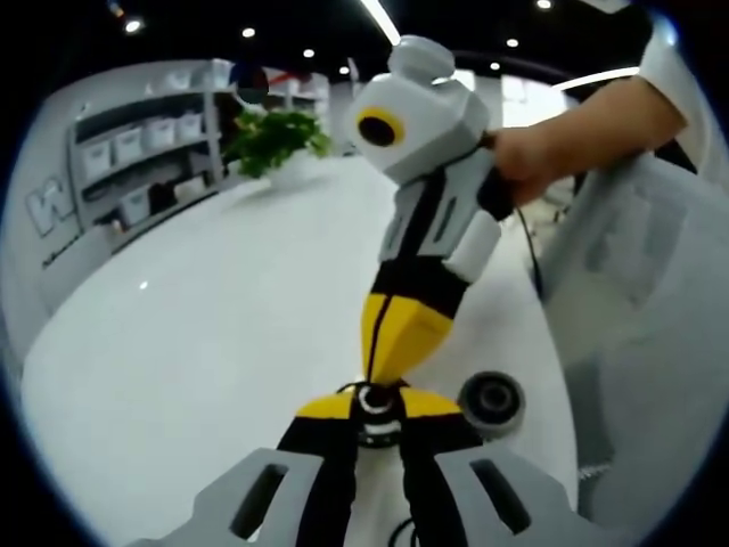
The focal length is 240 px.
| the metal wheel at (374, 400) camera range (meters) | 0.12 |
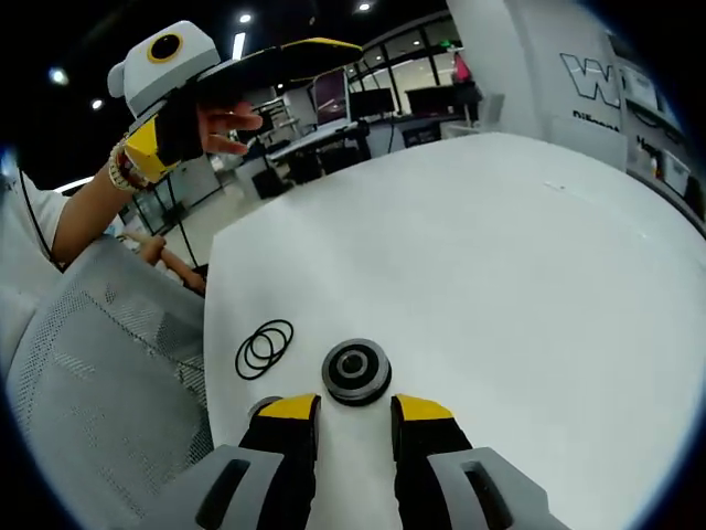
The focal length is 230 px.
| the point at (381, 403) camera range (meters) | 0.13 |
